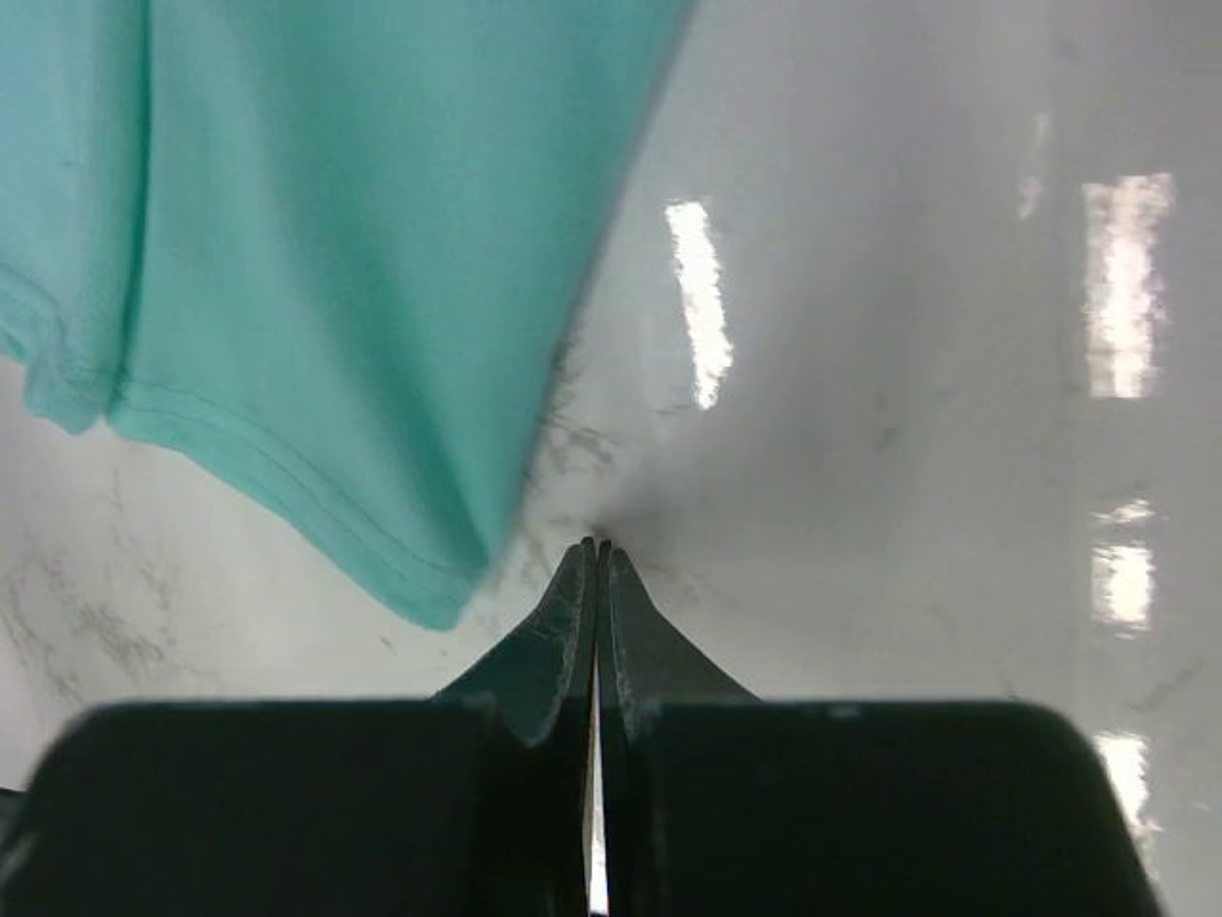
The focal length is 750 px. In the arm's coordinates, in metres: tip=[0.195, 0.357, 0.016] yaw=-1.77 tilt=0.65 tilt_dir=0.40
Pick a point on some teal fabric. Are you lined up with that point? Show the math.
Teal fabric: at (298, 224)
Going straight down, the gripper lands at: (607, 554)
Offset right in the picture ≈ -0.059 m
Offset up in the picture ≈ 0.065 m
Picture right, in the arm's axes = (cos(yaw), sin(yaw)) = (cos(-1.77), sin(-1.77)) = (-0.198, -0.980)
Picture up, in the arm's axes = (-sin(yaw), cos(yaw)) = (0.980, -0.198)
Move = offset right × picture right + offset up × picture up = -0.059 × (-0.198, -0.980) + 0.065 × (0.980, -0.198) = (0.075, 0.045) m
New position = tip + move = (0.195, 0.357) + (0.075, 0.045) = (0.270, 0.402) m
Length of the move = √(0.075² + 0.045²) = 0.087 m
Lined up (within 0.02 m)? 0.087 ≥ 0.02, so no
